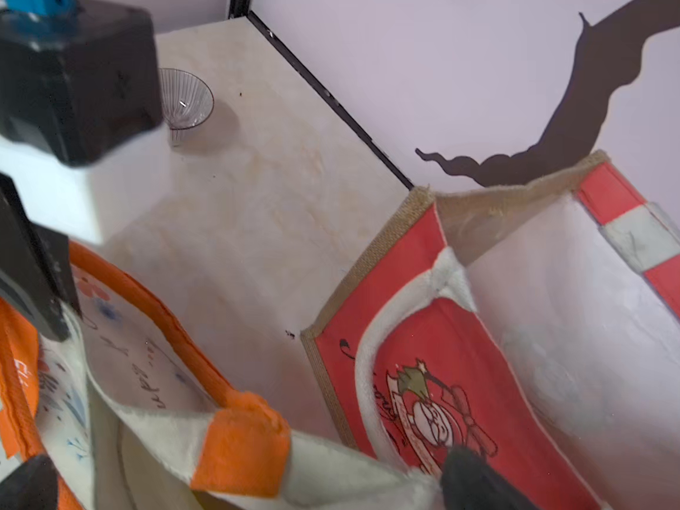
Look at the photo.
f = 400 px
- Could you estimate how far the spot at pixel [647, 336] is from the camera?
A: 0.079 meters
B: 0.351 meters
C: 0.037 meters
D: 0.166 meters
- B
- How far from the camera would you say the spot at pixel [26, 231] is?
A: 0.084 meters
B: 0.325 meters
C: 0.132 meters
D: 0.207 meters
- C
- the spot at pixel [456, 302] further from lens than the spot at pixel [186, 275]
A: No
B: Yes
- A
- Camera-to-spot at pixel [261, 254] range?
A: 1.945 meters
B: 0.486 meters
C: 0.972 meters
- B
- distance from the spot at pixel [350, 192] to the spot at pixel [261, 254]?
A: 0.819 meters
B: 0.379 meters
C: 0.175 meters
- C
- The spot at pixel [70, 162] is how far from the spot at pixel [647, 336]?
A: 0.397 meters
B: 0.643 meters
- A
